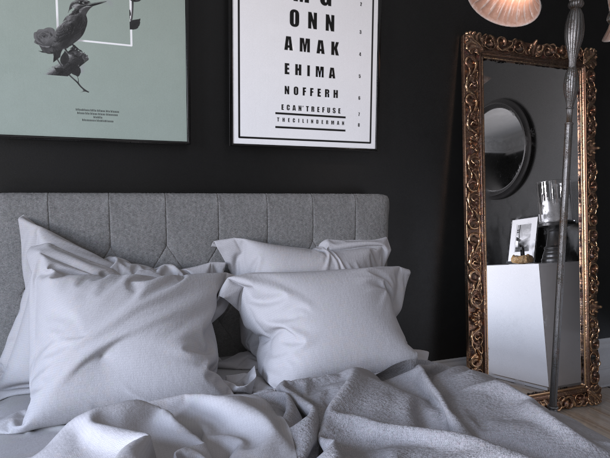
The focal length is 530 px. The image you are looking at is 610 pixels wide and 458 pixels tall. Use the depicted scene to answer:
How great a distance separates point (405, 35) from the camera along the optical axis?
2816 mm

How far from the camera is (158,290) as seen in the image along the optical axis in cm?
188

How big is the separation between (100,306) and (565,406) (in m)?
2.78

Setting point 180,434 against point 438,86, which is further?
point 438,86

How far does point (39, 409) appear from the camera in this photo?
1.58m

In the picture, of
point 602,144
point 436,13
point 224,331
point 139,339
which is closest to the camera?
point 139,339

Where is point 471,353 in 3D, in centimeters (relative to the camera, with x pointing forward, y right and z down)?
(295, 93, 64)

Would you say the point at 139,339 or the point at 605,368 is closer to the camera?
the point at 139,339

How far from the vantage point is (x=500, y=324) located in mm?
3032

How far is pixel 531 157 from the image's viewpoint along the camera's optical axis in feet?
10.2

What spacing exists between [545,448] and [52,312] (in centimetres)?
154

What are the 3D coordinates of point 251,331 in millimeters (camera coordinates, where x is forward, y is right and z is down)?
(2104, -212, 365)

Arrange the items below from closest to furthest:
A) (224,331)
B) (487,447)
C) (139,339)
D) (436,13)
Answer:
(487,447)
(139,339)
(224,331)
(436,13)

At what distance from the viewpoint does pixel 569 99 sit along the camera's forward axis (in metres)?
2.40

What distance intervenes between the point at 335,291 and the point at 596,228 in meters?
2.30

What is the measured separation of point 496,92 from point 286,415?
2358 millimetres

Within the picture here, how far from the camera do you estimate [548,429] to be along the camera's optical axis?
140 centimetres

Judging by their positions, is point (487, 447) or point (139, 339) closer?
point (487, 447)

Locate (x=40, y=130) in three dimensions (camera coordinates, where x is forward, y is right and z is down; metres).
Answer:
(2.18, -1.09, -0.45)

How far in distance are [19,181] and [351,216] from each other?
58.7 inches

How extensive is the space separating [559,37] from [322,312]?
244 cm

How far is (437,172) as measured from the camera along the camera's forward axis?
117 inches

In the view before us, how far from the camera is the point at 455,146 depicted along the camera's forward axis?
3000 millimetres
